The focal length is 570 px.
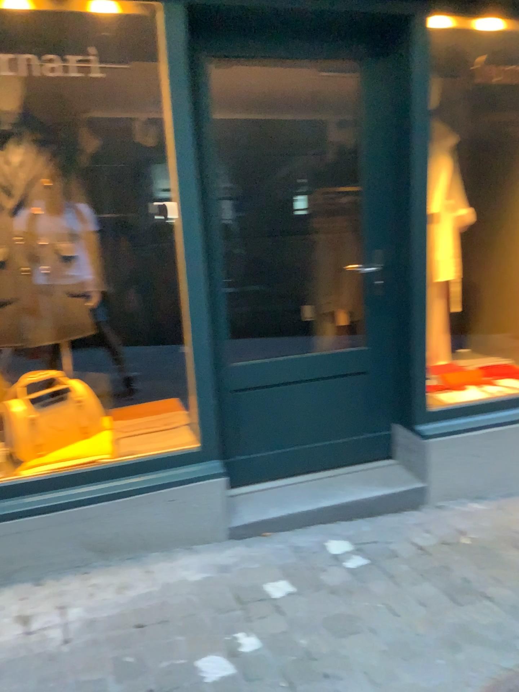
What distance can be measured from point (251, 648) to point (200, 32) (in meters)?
2.17

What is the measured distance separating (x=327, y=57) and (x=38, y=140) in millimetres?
1218

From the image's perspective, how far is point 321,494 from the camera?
2512 mm

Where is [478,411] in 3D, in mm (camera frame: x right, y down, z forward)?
(1010, 333, 2625)

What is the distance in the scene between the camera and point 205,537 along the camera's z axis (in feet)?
7.46

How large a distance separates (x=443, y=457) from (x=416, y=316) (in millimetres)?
640

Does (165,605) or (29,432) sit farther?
(29,432)

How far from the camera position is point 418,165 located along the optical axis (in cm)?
240

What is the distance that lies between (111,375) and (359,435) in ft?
3.97

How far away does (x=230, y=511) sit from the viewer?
7.87 ft

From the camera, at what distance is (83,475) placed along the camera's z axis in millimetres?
2213

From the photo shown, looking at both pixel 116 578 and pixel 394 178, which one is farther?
pixel 394 178

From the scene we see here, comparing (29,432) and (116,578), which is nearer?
(116,578)

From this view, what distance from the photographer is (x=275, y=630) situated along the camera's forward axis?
69.8 inches

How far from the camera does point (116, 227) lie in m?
2.13

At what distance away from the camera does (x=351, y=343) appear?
2.73 metres

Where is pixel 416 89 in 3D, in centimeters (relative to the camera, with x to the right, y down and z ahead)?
(65, -102, 234)

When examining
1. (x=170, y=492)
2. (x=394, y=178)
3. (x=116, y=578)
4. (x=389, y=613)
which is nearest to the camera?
(x=389, y=613)

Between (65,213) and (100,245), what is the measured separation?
400 mm

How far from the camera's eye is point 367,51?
2.40m

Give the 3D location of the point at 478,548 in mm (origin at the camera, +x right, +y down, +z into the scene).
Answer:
(851, 813, 2211)

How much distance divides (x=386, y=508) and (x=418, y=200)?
1339 millimetres

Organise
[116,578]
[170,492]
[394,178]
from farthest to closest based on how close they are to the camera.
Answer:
[394,178] → [170,492] → [116,578]
